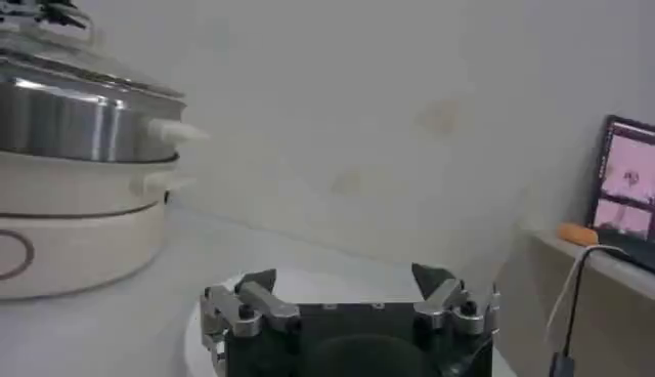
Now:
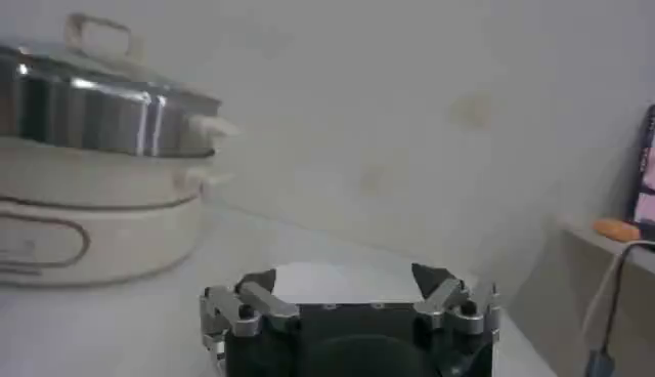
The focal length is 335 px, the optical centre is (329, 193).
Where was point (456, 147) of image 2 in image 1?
[427, 153]
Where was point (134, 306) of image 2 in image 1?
[87, 319]
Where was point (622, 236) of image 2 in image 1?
[583, 240]
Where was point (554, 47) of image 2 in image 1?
[519, 58]
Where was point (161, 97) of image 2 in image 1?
[118, 101]
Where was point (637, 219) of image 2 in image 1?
[596, 224]
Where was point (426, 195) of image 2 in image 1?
[397, 200]
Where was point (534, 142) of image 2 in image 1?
[502, 150]
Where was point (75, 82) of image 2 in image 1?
[19, 82]
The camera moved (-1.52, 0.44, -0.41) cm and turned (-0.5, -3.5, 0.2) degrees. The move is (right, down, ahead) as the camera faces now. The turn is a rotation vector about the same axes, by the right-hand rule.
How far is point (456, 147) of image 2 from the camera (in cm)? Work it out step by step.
Same point in image 1: (427, 153)
Lens distortion: small
Corrected for the turn = (427, 153) rotated by (0.5, 3.5, -0.2) degrees = (450, 149)
Parallax in x = 450 − 456 = -6 px, too small to triangulate
Estimated depth ≈ 65.0 cm
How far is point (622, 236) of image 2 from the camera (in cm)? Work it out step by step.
Same point in image 1: (583, 240)
Lens distortion: small
Corrected for the turn = (583, 240) rotated by (0.5, 3.5, -0.2) degrees = (617, 238)
Parallax in x = 617 − 622 = -5 px, too small to triangulate
Estimated depth ≈ 54.4 cm
